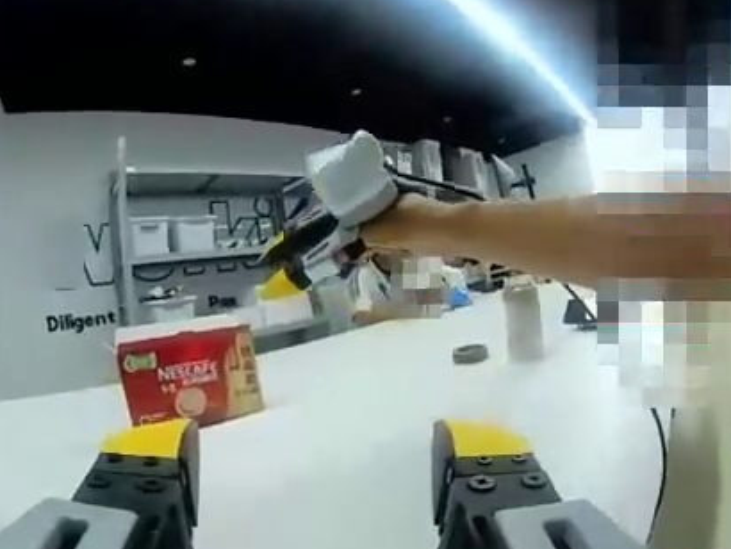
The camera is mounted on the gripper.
distance from camera to the red coffee box seen at column 191, row 371 = 57.6 centimeters
camera-to-pale cup seen at column 521, row 321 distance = 70.3 centimeters
camera range to point column 450, row 172 = 489.3 centimeters
the white table seen at column 341, row 426 distance from viewpoint = 54.3 centimeters
point column 624, row 394 observed depth = 40.9 centimeters
farther one between point column 289, row 129 and point column 553, row 353 = Point column 289, row 129
viewer distance to point column 88, row 166 = 215.8 centimeters
point column 161, row 298 depth from viewpoint = 200.9 centimeters
